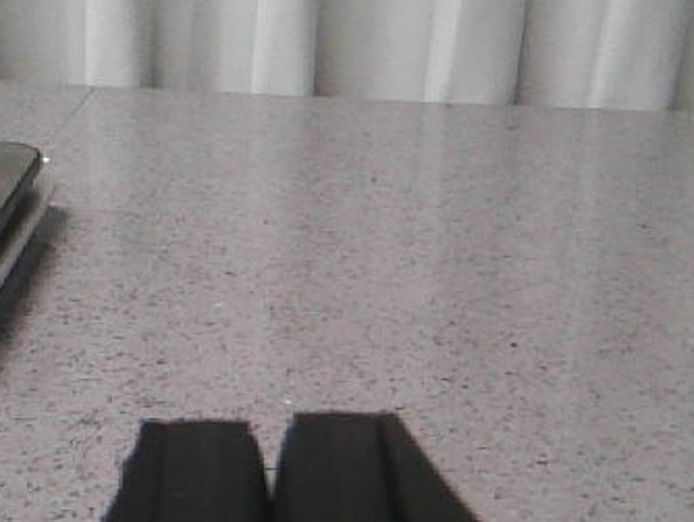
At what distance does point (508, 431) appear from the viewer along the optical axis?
35.3cm

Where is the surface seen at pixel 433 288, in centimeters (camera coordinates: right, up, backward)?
(3.8, -1.2, -46.1)

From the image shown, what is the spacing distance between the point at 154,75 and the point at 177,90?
0.075 feet

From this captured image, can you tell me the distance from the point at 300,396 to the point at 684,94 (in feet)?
1.865

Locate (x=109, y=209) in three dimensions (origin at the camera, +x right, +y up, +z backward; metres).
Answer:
(-0.124, 0.027, -0.522)

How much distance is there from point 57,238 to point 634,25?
501 millimetres

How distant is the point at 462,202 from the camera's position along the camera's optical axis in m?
0.576

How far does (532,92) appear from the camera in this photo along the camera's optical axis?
2.667 ft

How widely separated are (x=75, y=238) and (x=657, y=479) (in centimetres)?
28.0

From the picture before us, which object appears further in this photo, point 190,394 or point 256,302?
point 256,302

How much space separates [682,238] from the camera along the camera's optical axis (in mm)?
547

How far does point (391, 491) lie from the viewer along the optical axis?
0.320ft

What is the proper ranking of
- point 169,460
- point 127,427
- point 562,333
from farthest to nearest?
point 562,333, point 127,427, point 169,460

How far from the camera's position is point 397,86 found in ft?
2.630

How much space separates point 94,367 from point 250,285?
0.099 metres

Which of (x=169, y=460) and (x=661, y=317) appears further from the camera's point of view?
(x=661, y=317)

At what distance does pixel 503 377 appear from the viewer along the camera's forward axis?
1.271 ft

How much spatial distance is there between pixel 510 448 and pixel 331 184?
27.6 centimetres

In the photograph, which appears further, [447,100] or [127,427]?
[447,100]

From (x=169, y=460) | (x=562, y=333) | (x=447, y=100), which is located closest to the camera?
(x=169, y=460)

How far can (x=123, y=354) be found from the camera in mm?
378

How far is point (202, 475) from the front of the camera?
0.322ft

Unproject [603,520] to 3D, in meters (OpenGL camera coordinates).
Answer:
(0.074, -0.075, -0.312)
